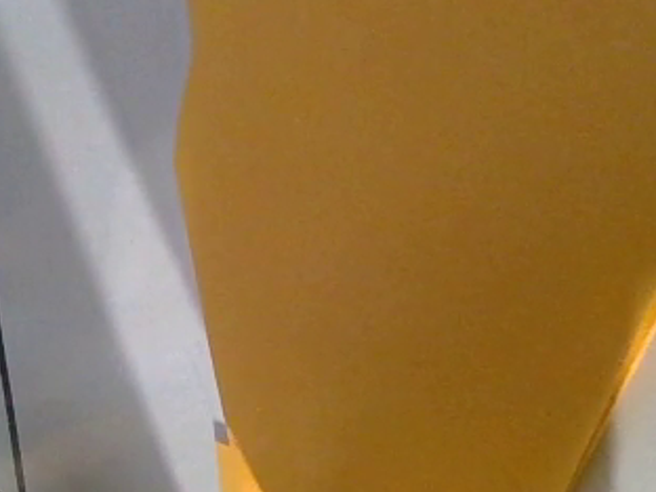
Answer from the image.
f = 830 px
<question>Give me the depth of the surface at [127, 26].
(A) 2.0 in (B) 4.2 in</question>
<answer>B</answer>
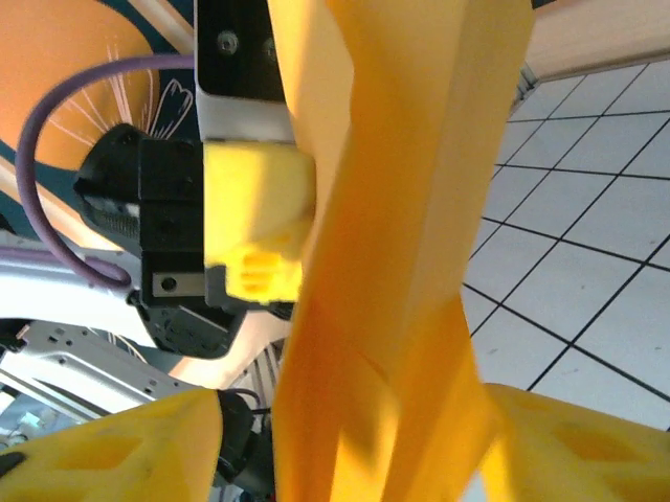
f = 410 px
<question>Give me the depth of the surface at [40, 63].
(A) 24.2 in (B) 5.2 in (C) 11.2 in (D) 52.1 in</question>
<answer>A</answer>
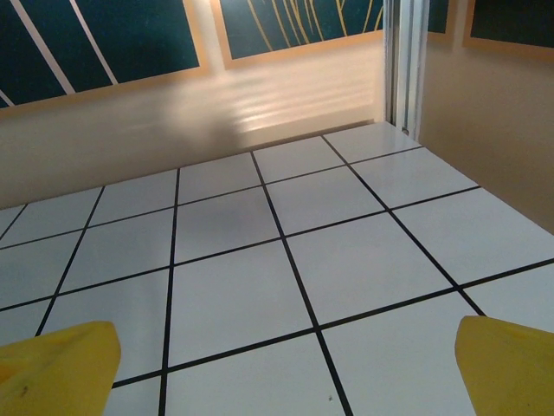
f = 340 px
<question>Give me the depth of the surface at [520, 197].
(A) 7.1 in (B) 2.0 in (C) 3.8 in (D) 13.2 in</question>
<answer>D</answer>
